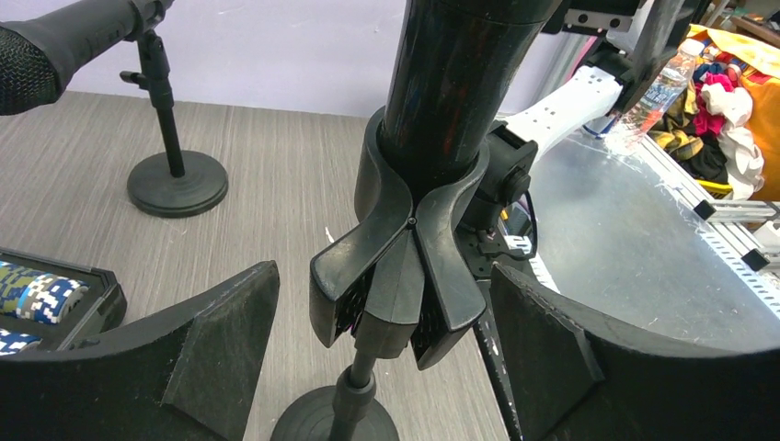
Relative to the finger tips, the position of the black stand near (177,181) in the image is higher.
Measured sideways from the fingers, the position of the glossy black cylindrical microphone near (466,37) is 23 millimeters to the right.
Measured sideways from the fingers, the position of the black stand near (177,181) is 256 millimeters to the left.
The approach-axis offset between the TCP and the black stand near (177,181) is 268 millimeters.
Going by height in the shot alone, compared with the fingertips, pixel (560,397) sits lower.
